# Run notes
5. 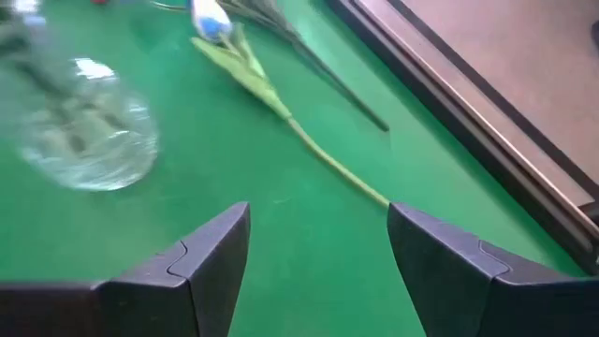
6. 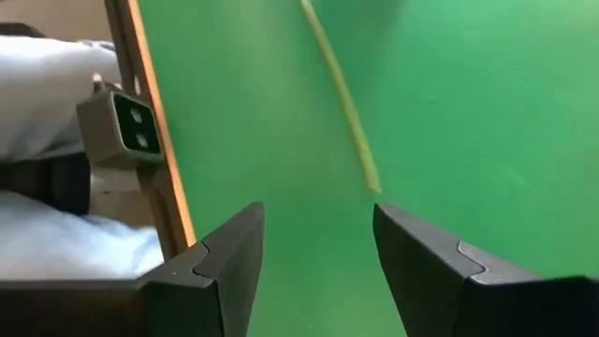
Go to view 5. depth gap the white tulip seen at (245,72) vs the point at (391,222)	158 mm.
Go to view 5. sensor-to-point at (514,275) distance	58 mm.
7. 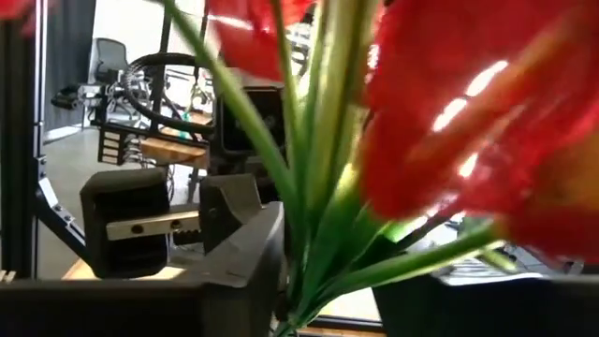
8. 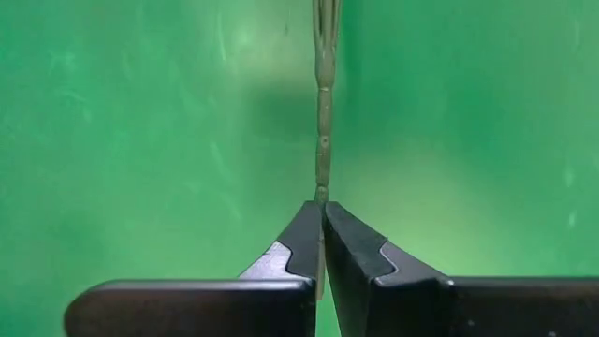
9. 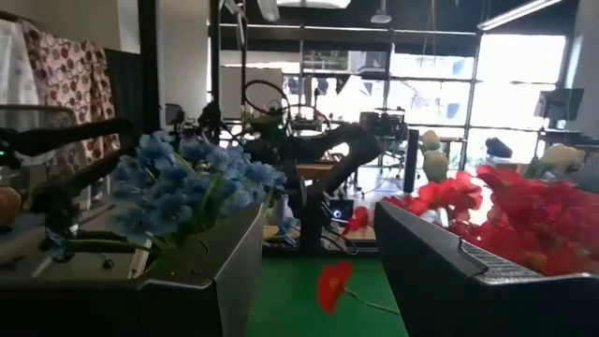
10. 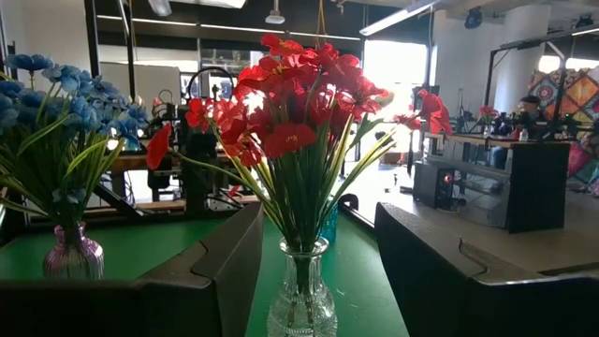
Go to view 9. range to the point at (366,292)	604 mm.
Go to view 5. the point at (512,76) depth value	1474 mm.
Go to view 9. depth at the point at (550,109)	3369 mm.
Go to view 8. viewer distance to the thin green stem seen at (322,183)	144 mm.
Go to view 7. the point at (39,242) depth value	468 mm.
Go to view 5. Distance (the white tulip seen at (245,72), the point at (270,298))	181 mm.
